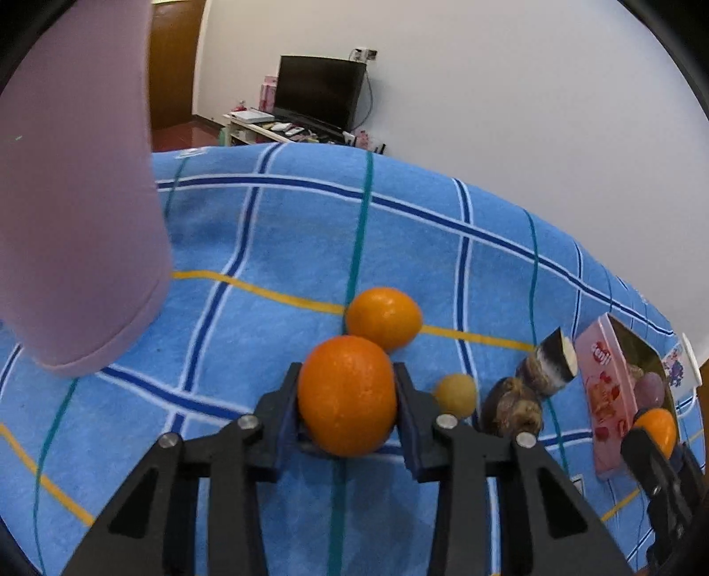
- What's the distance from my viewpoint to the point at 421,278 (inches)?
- 7.0 inches.
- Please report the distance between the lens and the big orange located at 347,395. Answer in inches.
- 3.4 inches.
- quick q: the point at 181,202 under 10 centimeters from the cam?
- No.
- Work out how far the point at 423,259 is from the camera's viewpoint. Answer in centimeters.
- 18.0 centimeters.
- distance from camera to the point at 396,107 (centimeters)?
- 118.2 centimeters.
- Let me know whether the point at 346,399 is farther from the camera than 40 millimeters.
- Yes.
